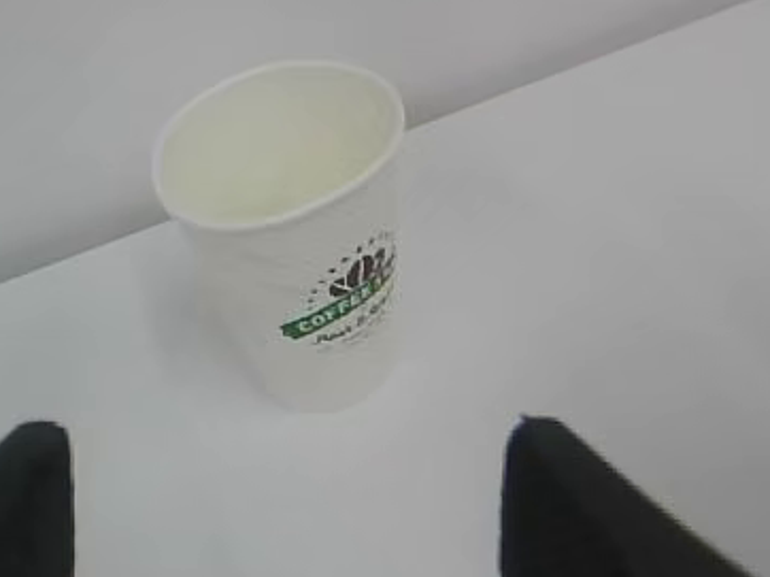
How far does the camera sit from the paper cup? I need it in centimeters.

Around 32.4 cm

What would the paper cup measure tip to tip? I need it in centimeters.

Around 12.5 cm

